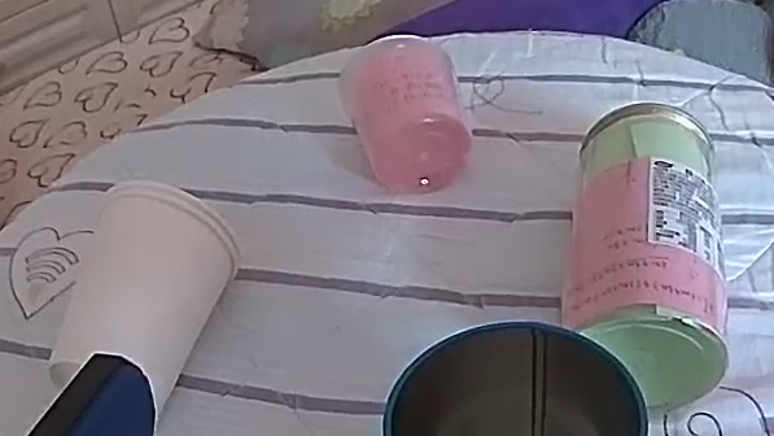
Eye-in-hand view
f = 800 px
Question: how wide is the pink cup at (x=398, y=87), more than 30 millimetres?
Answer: Yep

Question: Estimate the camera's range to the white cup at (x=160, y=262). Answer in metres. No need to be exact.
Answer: 0.32 metres

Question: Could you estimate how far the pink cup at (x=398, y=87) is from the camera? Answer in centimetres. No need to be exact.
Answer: 42 centimetres

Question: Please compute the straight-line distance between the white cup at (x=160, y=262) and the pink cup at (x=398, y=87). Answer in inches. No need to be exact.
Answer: 6 inches

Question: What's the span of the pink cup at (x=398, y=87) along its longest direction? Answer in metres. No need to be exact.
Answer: 0.09 metres

